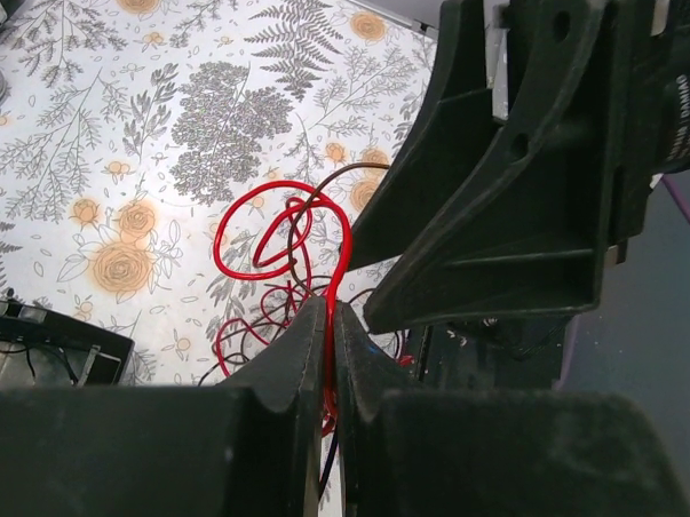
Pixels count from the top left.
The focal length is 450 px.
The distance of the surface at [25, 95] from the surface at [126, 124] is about 8.4 centimeters.
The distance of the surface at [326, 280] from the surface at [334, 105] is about 18.3 centimeters.
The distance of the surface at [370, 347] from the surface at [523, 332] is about 35.1 centimeters.
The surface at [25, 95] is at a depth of 36.7 centimeters.
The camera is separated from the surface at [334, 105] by 44.5 centimeters.
